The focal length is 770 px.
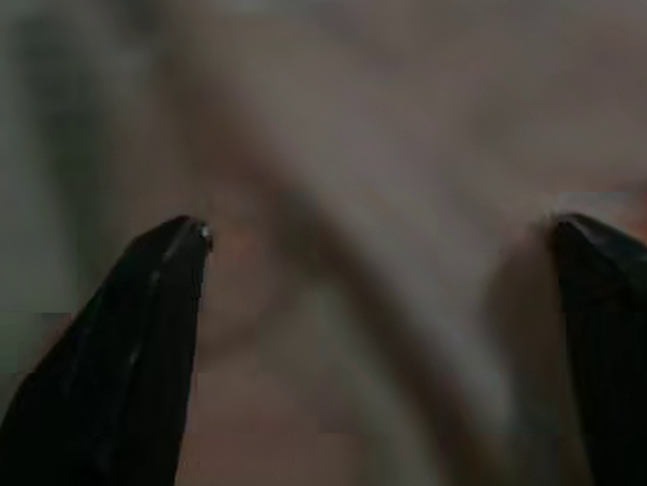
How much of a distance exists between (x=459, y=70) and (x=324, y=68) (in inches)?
0.97

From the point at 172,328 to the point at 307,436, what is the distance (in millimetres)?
26

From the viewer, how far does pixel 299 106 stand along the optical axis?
0.135 m

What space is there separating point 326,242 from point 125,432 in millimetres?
50

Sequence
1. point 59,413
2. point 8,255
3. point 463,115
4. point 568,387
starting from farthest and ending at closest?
point 8,255 → point 463,115 → point 568,387 → point 59,413

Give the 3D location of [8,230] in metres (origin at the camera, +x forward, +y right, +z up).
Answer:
(0.313, -0.126, 0.005)

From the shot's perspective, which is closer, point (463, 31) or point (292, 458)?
point (292, 458)

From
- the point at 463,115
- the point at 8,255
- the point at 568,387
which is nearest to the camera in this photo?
the point at 568,387

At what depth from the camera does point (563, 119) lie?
12.4 centimetres

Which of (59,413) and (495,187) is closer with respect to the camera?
(59,413)

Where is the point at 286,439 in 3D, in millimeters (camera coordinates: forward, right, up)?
(111, -5, -27)

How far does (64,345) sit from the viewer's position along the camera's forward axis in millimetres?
86

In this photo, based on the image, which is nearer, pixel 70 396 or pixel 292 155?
pixel 70 396

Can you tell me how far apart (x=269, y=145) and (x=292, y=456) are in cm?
5.1

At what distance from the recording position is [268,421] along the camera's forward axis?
11.3 cm

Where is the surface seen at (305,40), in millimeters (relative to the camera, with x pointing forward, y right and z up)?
(145, -3, 39)

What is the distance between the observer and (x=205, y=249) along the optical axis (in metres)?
0.121

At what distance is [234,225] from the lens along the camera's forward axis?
0.131 metres

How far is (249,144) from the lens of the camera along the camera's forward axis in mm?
135

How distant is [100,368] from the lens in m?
0.082

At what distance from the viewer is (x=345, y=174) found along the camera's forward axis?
0.413 ft

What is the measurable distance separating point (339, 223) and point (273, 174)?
16mm

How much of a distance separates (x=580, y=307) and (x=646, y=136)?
0.033 m
